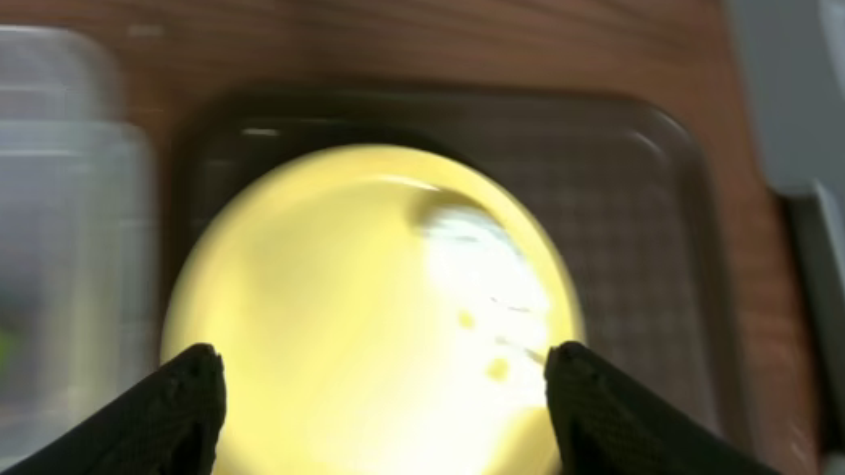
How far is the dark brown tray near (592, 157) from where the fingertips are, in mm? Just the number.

249

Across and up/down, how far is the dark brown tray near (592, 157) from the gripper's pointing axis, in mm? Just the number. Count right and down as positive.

(123, 48)

